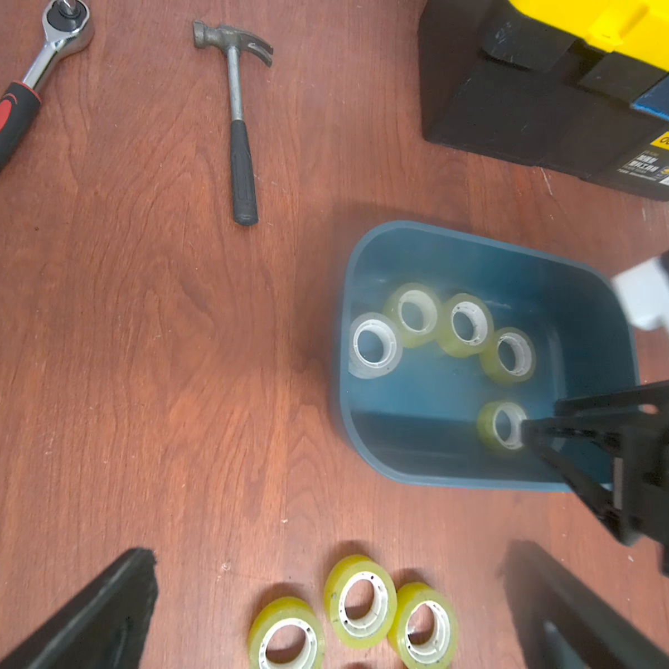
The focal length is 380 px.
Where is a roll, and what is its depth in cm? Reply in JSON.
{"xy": [362, 633], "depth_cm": 24.9}
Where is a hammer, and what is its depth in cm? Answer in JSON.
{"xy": [232, 40], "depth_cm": 31.9}
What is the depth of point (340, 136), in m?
0.34
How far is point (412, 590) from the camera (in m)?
0.27
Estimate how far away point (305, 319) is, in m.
0.30
